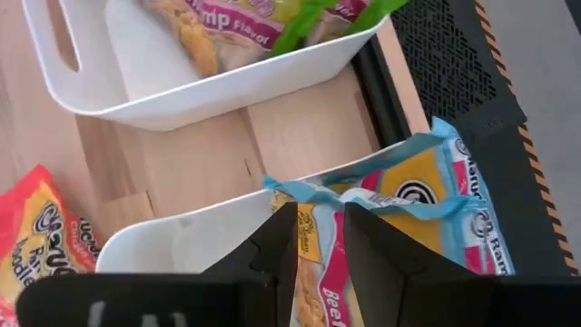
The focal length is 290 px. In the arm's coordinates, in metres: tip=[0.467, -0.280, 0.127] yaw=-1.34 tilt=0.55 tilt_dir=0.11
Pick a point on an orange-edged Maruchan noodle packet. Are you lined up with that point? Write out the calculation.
Orange-edged Maruchan noodle packet: pixel (49, 241)
Going straight down, the gripper lands at: (296, 218)
Offset right in the image: about -0.162 m
Offset up in the image: about -0.014 m
Image right, in the arm's axes = (cos(yaw), sin(yaw)) = (cos(-1.34), sin(-1.34)) = (0.229, -0.973)
Image up, in the arm's axes = (-sin(yaw), cos(yaw)) = (0.973, 0.229)
Move = offset right * image right + offset up * image up = -0.162 * (0.229, -0.973) + (-0.014) * (0.973, 0.229) = (-0.051, 0.154) m
Target = tip + move = (0.467, -0.280) + (-0.051, 0.154) = (0.416, -0.126) m
Length of the move = sqrt((-0.051)^2 + 0.154^2) = 0.162 m
Lined up (within 0.02 m)? 0.162 >= 0.02, so no
